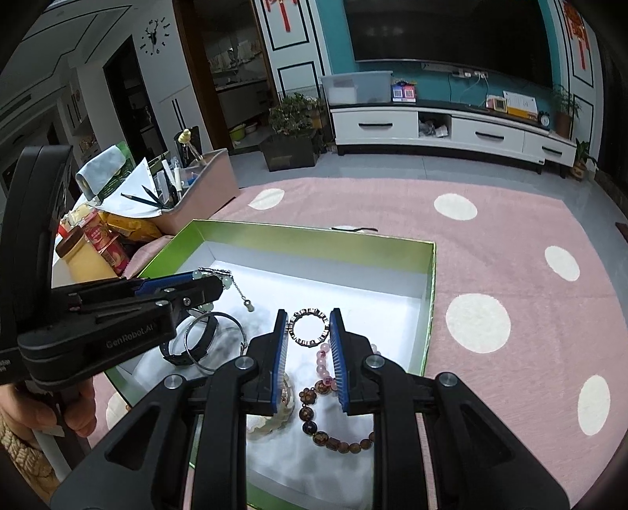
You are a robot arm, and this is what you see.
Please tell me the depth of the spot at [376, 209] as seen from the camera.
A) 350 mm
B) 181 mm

A

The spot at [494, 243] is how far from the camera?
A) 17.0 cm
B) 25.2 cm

B

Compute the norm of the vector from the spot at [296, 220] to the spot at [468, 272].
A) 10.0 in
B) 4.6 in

A

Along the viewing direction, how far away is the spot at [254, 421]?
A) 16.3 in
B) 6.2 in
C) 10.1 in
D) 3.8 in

B

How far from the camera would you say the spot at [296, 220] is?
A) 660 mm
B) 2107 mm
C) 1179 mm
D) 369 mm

D

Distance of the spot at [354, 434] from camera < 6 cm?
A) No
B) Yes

A

